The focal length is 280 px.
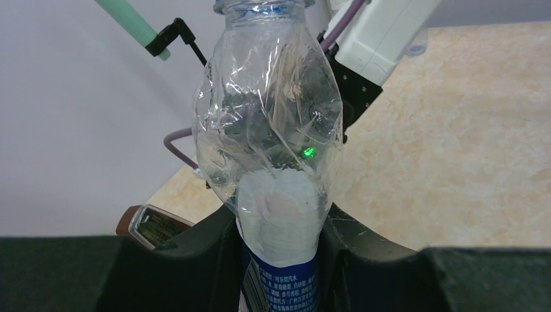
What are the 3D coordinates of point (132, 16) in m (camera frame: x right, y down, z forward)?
(-0.220, -0.208, 0.414)

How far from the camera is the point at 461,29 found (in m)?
0.642

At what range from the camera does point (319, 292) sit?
97 millimetres

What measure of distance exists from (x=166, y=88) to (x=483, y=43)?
703 mm

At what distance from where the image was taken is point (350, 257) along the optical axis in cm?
7.4

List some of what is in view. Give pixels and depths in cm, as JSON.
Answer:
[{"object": "labelled bottle", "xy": [269, 130], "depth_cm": 8.0}]

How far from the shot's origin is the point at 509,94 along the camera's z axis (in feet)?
1.531

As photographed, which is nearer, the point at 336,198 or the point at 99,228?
the point at 336,198

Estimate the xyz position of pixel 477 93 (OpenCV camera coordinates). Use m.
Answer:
(0.352, -0.112, 0.496)

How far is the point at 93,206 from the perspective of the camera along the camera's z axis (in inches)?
24.60

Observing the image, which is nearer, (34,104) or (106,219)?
(34,104)

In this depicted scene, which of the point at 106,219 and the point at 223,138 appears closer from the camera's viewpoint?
the point at 223,138

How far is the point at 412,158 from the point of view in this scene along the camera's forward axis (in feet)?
1.512

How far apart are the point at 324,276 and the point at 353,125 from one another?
505mm

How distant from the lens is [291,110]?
83 millimetres

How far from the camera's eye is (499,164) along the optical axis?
394 millimetres

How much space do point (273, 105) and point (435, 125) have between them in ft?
1.611

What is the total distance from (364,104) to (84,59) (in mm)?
564
